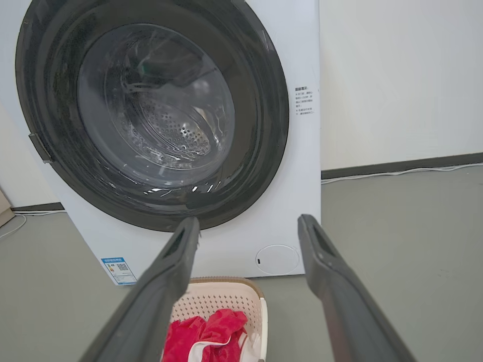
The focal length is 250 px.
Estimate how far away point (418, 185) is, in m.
0.860
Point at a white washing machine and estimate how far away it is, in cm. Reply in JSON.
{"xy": [158, 91], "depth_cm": 46.5}
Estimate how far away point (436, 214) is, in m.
0.735
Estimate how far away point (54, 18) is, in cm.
37.3
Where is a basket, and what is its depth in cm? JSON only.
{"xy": [215, 293], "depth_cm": 54.4}
